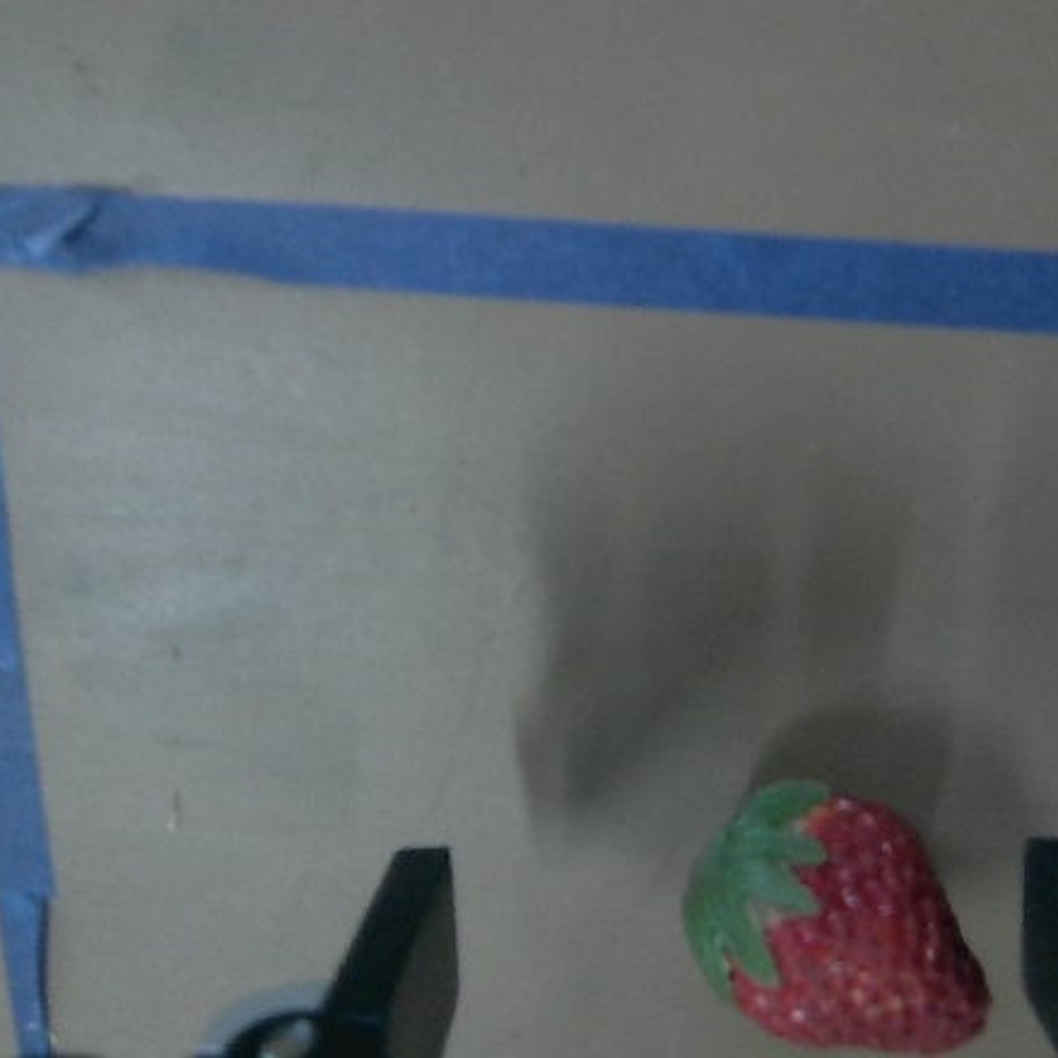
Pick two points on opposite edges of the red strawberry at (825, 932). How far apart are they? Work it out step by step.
True size: about 3.0 cm
Opposite edges: (714, 984), (935, 882)
Size in pixels = sqrt((935 - 714)^2 + (984 - 882)^2) = 243 px
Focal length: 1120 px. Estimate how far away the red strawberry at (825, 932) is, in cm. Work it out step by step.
Depth = focal length * true size / size in pixels = 1120 * 3.0 / 243 = 13.8 cm
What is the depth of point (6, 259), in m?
0.139
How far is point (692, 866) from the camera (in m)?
0.164
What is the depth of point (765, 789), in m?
0.154
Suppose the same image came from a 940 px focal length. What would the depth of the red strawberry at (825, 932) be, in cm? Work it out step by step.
Depth = focal length * true size / size in pixels = 940 * 3.0 / 243 = 11.6 cm
